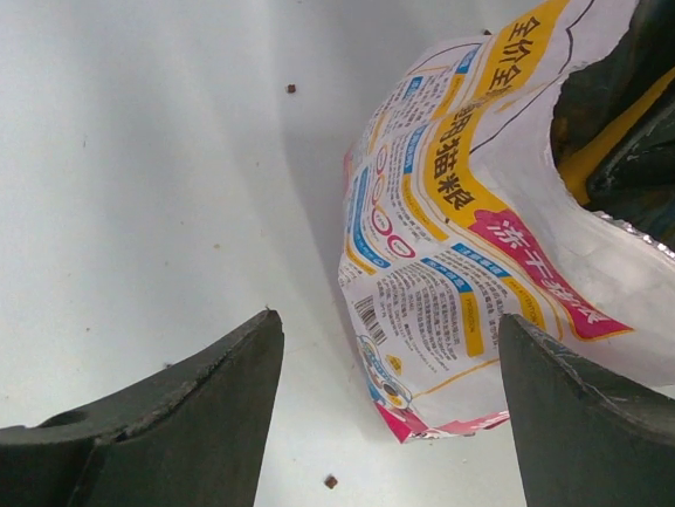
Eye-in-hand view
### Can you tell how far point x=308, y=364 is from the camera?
43.6 cm

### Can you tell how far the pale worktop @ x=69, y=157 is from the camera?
46.5 cm

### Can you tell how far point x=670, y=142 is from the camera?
22.8 cm

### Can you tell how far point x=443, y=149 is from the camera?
21.6 cm

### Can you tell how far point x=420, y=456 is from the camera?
42.3 cm

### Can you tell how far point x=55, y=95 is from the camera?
47.8 cm

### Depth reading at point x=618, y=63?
25.6 cm

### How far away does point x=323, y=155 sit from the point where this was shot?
48.4 cm

